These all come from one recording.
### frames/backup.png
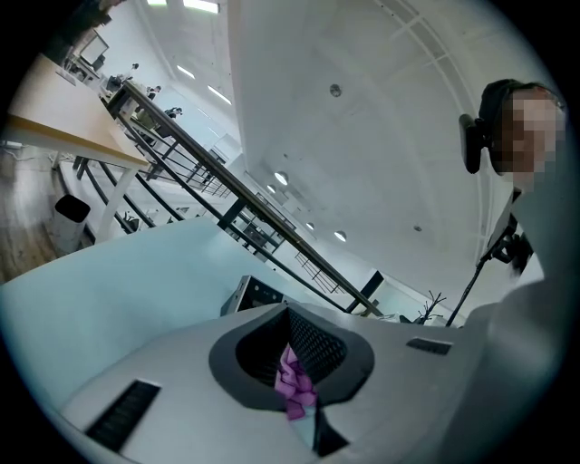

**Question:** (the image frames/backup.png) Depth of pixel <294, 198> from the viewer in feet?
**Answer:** 21.3

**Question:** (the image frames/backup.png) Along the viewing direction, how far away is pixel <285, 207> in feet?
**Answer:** 21.8

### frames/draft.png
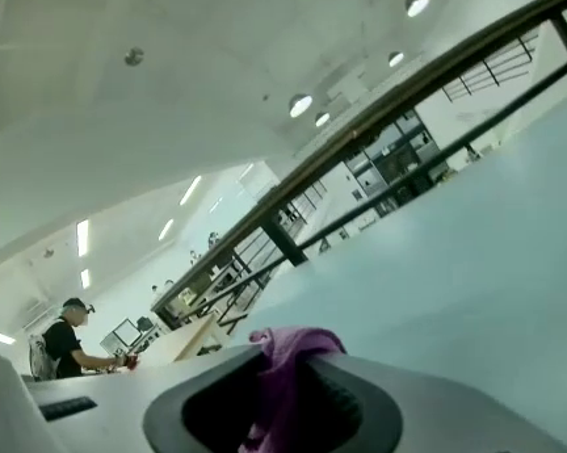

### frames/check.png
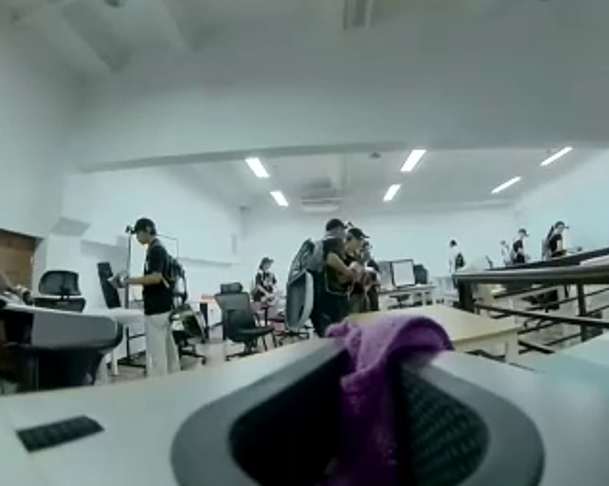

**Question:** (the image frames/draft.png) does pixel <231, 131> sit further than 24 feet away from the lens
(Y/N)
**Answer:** N.

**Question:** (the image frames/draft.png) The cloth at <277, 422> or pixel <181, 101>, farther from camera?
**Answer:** pixel <181, 101>

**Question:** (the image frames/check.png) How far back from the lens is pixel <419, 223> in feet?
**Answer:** 15.9

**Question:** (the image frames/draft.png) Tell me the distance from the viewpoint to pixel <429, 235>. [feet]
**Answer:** 1.1

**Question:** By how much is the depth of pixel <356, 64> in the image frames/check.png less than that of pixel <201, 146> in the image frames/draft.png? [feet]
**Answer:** 2.4

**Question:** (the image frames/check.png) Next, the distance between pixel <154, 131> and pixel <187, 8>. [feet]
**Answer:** 3.9

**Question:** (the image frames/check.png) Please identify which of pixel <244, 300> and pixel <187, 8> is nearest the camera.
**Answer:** pixel <187, 8>

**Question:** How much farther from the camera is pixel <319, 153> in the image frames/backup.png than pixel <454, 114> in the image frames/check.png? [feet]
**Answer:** 3.5

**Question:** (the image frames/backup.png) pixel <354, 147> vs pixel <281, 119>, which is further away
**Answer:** pixel <281, 119>

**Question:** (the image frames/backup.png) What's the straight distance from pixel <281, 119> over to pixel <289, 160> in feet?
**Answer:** 4.8

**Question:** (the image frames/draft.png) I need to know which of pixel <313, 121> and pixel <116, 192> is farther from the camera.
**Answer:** pixel <313, 121>

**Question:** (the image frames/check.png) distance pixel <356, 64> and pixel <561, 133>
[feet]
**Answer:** 7.2

